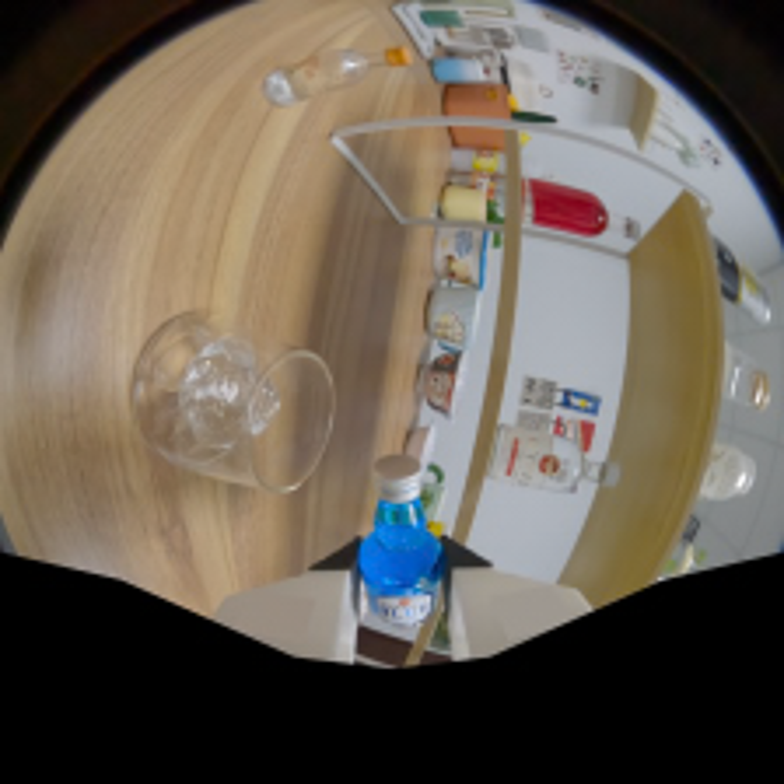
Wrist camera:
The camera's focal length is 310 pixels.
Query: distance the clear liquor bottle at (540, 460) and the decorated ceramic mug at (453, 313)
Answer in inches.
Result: 16.7 inches.
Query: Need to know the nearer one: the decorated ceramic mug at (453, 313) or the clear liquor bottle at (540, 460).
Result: The clear liquor bottle.
